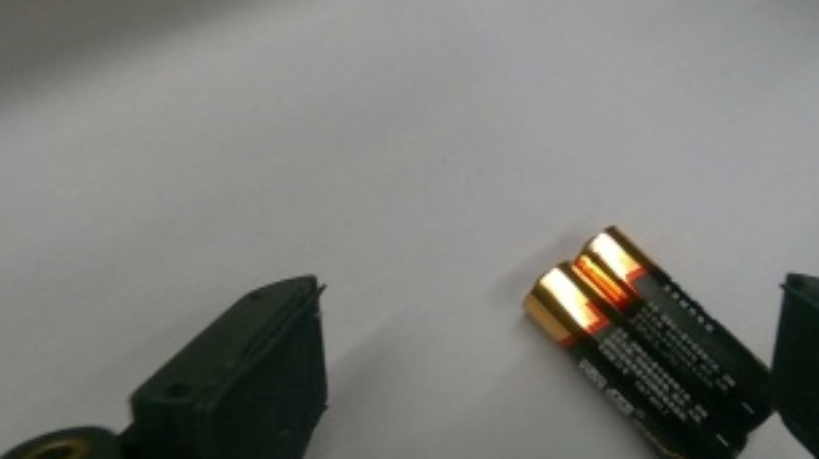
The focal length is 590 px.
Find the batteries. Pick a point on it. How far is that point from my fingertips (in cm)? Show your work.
Where the fingertips would meet: at (538, 312), depth ≈ 11.4 cm
Batteries: at (651, 355), depth ≈ 11.7 cm
Ahead = object depth - fingertip depth = 11.7 - 11.4 = 0.3 cm
Right of the fingertips ≈ 2.3 cm
Down from the fingertips ≈ 0.9 cm
Distance = √(ahead² + right² + down²) = √(0.3² + 2.3² + 0.9²) = 2.5 cm
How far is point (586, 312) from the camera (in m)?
0.120
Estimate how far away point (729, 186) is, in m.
0.153
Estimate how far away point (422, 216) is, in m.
0.135
